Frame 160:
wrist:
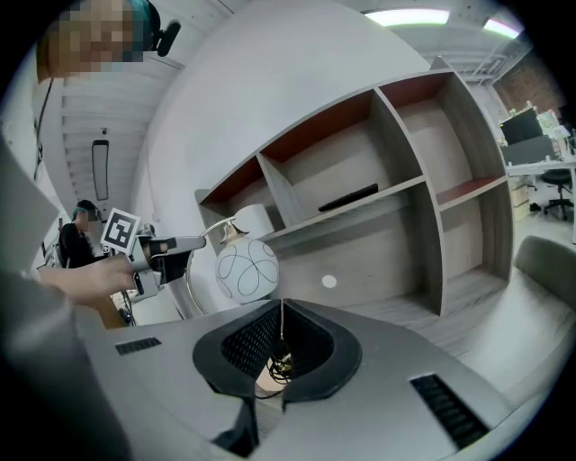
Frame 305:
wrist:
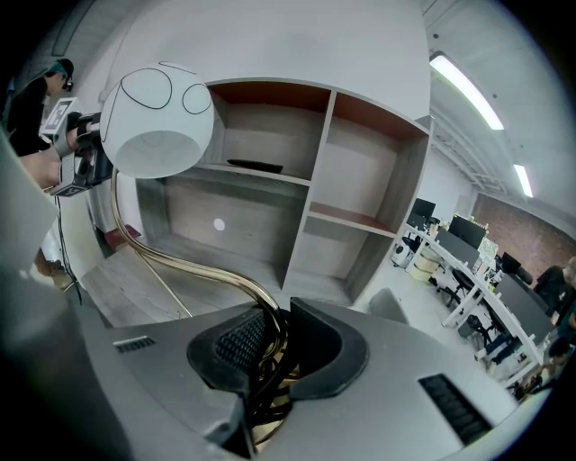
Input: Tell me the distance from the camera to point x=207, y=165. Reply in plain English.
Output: In camera coordinates, point x=207, y=165 has a depth of 29.3 cm.
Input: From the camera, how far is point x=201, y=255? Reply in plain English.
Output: The z-distance from the camera to point x=201, y=255 is 48.9 cm.
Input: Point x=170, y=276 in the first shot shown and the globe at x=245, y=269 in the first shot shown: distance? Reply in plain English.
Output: distance from point x=170, y=276 in the first shot shown to the globe at x=245, y=269 in the first shot shown is roughly 19.4 cm
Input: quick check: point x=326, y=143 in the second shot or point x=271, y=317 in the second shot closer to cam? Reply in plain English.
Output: Of point x=326, y=143 in the second shot and point x=271, y=317 in the second shot, the one in front from the camera's view is point x=271, y=317 in the second shot.
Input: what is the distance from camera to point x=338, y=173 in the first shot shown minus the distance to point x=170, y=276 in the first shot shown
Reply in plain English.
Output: How much farther point x=338, y=173 in the first shot shown is than point x=170, y=276 in the first shot shown from the camera: 13.0 cm.
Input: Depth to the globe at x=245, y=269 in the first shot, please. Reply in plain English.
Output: The globe at x=245, y=269 in the first shot appears at a camera distance of 20.3 cm.
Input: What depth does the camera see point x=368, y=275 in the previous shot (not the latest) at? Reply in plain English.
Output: From where the picture was taken, point x=368, y=275 in the previous shot (not the latest) is about 37.7 cm away.
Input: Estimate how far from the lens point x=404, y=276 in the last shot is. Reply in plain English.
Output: From the look of it, point x=404, y=276 in the last shot is 185.3 cm from the camera.
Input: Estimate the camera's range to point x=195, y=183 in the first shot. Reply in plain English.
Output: From where the picture was taken, point x=195, y=183 in the first shot is about 64.2 cm away.
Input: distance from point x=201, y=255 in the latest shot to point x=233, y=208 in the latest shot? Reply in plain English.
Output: The distance from point x=201, y=255 in the latest shot to point x=233, y=208 in the latest shot is 23.5 cm.
